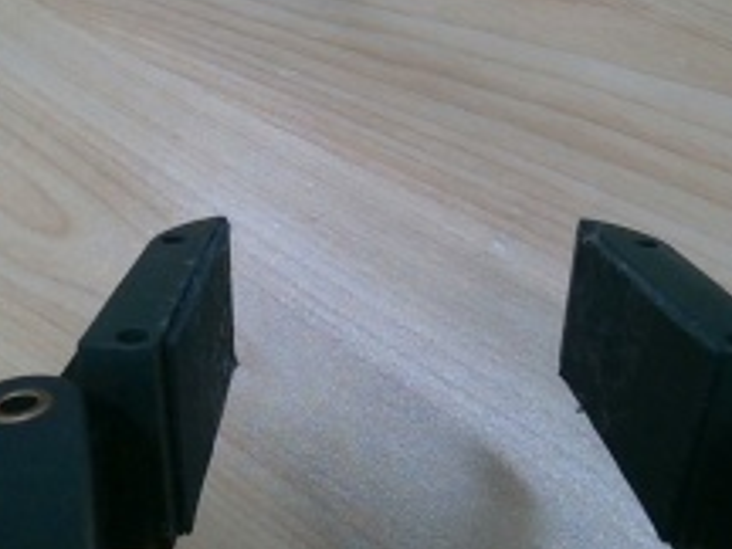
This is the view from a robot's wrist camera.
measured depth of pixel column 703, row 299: 81 millimetres
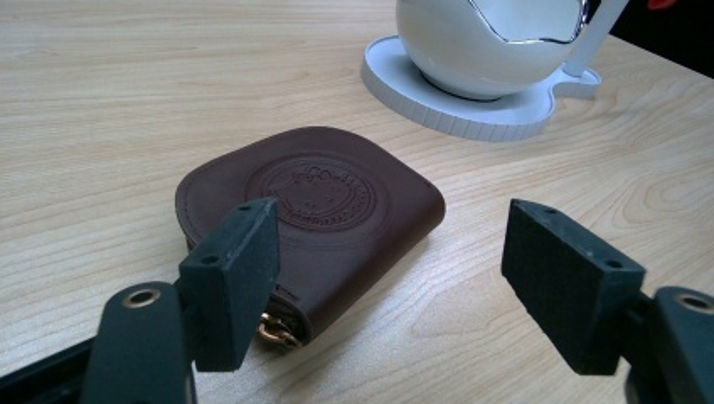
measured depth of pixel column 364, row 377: 135 millimetres
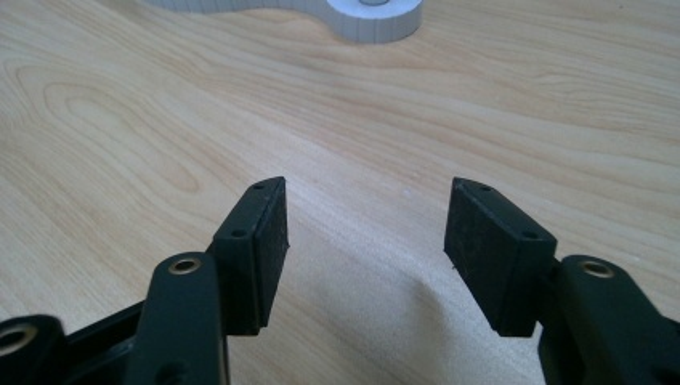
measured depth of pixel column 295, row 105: 174 millimetres
